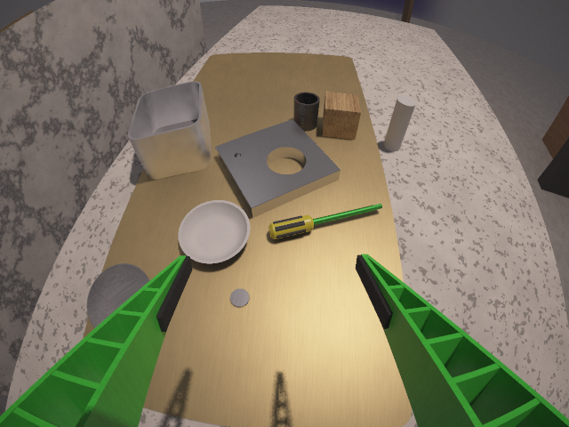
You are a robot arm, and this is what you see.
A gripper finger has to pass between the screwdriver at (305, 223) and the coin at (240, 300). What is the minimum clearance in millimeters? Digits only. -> 60
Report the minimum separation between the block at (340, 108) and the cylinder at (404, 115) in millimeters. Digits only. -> 44
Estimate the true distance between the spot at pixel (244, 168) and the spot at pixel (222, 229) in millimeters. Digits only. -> 78
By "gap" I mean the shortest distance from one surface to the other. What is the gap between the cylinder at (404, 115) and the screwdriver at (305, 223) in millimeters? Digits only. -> 114
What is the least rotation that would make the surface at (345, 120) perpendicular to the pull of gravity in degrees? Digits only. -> 90
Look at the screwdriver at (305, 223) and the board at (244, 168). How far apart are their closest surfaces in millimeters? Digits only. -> 22
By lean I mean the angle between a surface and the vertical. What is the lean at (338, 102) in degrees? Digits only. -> 90
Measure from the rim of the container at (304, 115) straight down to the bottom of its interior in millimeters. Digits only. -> 43
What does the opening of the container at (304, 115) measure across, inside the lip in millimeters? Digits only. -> 30
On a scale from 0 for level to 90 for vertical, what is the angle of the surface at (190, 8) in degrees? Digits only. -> 90
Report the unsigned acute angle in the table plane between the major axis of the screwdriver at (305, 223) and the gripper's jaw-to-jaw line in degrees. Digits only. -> 13
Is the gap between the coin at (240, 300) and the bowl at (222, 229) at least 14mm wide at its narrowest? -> Yes.
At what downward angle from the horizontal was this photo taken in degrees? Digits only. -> 55
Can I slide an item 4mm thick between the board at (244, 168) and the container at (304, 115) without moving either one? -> Yes.
